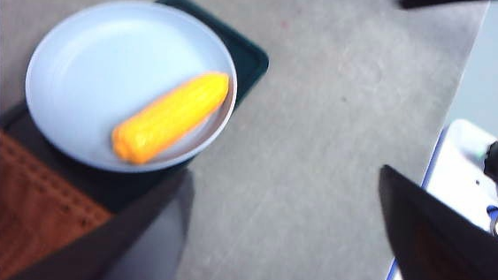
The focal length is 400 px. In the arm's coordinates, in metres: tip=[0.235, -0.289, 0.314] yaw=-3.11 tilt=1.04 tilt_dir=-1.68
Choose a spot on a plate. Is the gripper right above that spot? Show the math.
Plate: at (87, 64)
Spot straight below the gripper: below the image
Offset right in the image: about -0.165 m
Offset up in the image: about 0.232 m
Image right, in the arm's axes = (cos(yaw), sin(yaw)) = (cos(-3.11), sin(-3.11)) = (-1.000, -0.032)
Image up, in the arm's axes = (-sin(yaw), cos(yaw)) = (0.032, -1.000)
Move = offset right * image right + offset up * image up = -0.165 * (-1.000, -0.032) + 0.232 * (0.032, -1.000) = (0.172, -0.227) m
Goal = tip + move = (0.235, -0.289) + (0.172, -0.227) = (0.407, -0.516) m
Length of the move = sqrt(0.172^2 + (-0.227)^2) = 0.285 m
Lined up (within 0.02 m)? 0.285 >= 0.02, so no
